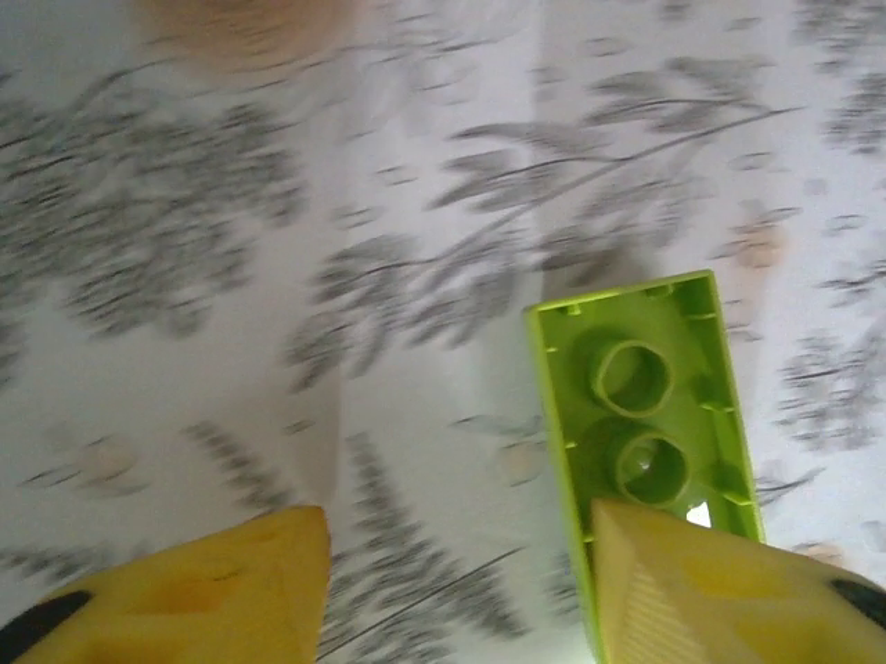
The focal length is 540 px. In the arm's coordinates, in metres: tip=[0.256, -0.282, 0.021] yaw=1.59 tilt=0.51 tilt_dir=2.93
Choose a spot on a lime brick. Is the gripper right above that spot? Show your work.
Lime brick: pixel (644, 429)
Going straight down, the gripper lands at: (453, 519)
Offset right in the image ≈ 0.033 m
Offset up in the image ≈ 0.016 m
Image right, in the arm's axes = (cos(yaw), sin(yaw)) = (cos(1.59), sin(1.59)) = (-0.019, 1.000)
Image up, in the arm's axes = (-sin(yaw), cos(yaw)) = (-1.000, -0.019)
Move = offset right · image right + offset up · image up = 0.033 · (-0.019, 1.000) + 0.016 · (-1.000, -0.019) = (-0.017, 0.033) m
New position = tip + move = (0.256, -0.282) + (-0.017, 0.033) = (0.239, -0.249) m
Length of the move = √((-0.017)² + 0.033²) = 0.037 m
Lined up (within 0.02 m)? 0.037 ≥ 0.02, so no
